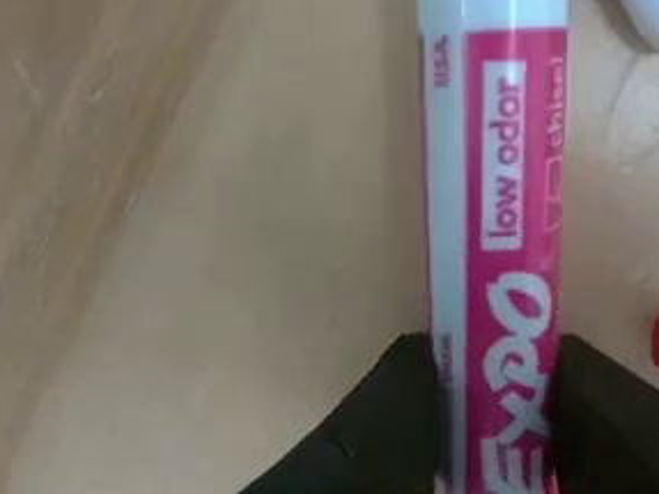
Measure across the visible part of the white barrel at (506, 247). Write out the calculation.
Real span: about 1.6 cm
Edges: (428, 247), (559, 247)
Apparent span = 559 - 428 = 131 px
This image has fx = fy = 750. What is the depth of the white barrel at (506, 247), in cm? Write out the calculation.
Depth = focal length * real span / apparent span = 750 * 1.6 / 131 = 9.2 cm
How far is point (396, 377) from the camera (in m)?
0.089
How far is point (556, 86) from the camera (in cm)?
8.6
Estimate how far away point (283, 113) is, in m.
0.097
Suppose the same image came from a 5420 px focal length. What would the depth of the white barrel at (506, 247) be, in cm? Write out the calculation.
Depth = focal length * real span / apparent span = 5420 * 1.6 / 131 = 66.2 cm
